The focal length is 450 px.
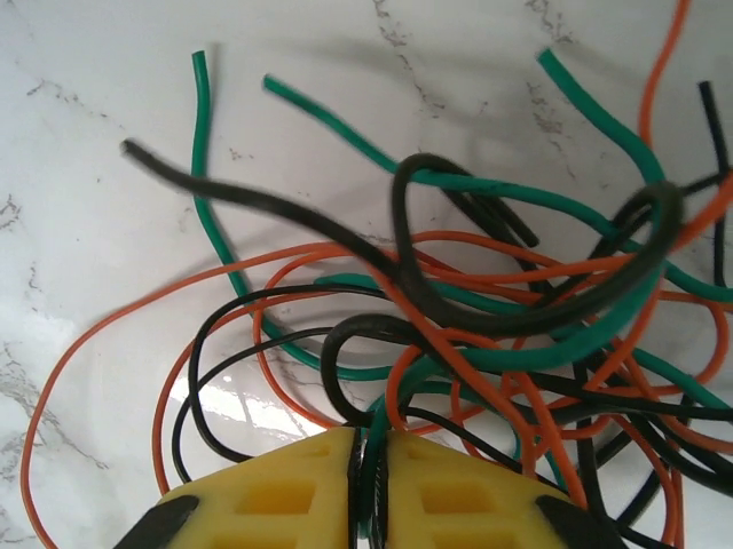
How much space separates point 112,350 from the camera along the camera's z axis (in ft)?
0.417

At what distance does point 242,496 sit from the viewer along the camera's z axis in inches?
2.65

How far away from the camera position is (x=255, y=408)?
12.3 cm

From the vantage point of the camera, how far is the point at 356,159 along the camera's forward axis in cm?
10.9

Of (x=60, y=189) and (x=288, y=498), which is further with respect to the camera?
(x=60, y=189)

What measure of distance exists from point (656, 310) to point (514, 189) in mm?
45

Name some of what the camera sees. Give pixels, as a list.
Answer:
- thick black strand (400, 220)

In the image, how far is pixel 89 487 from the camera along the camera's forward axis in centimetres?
13.5

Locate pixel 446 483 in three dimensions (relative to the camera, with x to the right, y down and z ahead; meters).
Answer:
(0.012, 0.032, 0.070)

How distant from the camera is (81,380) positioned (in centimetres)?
13.0

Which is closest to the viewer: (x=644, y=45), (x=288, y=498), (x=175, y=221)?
(x=288, y=498)

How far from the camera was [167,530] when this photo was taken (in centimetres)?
5.7

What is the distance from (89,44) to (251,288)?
7.6cm

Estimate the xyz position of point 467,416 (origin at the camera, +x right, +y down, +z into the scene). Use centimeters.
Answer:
(2.6, 3.5, 11.4)

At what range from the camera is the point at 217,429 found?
0.412ft

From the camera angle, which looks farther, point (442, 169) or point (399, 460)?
point (442, 169)

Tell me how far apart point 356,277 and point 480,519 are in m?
0.063

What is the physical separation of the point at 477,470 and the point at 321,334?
0.054 meters
